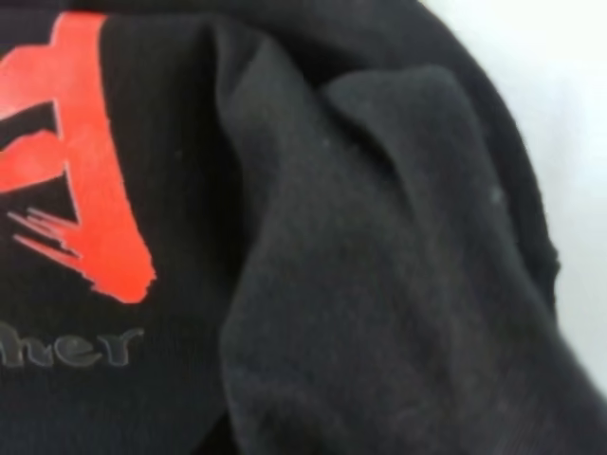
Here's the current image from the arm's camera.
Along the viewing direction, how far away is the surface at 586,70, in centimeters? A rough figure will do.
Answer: 11
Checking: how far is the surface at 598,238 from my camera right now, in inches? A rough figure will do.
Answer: 4
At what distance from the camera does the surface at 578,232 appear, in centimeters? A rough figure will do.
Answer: 11
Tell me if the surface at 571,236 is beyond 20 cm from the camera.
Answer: No.
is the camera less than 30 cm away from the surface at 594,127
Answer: Yes.
